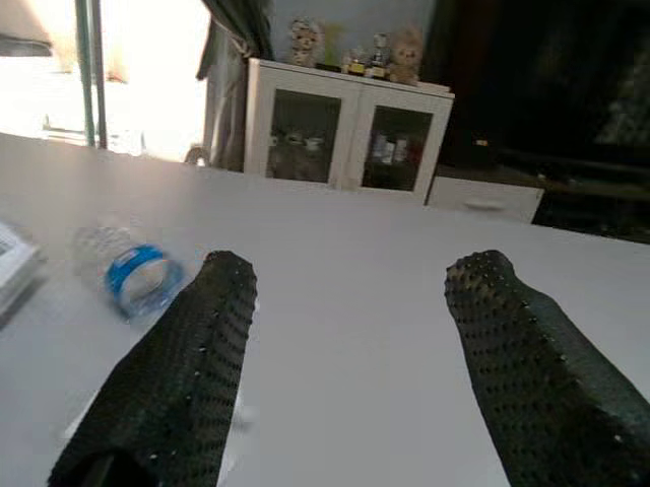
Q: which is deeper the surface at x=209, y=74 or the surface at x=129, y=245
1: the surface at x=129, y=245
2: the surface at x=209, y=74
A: 2
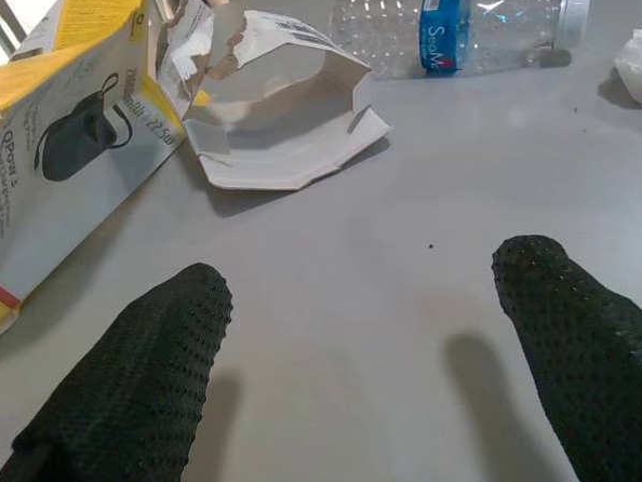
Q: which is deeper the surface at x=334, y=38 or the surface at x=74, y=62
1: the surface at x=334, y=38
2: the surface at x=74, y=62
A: 1
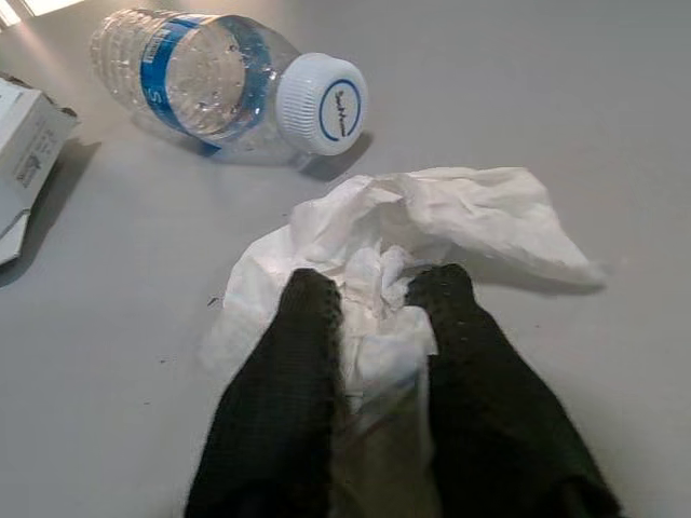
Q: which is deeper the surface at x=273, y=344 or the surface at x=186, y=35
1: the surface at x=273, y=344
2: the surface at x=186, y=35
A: 2
